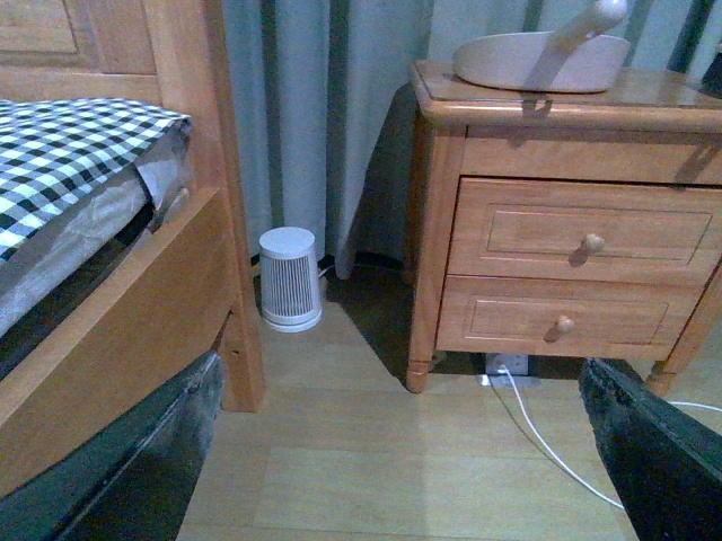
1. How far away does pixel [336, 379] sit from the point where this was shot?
about 0.861m
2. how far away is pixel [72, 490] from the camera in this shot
about 0.064m
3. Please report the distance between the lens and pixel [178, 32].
about 0.455m
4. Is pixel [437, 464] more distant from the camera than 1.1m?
no
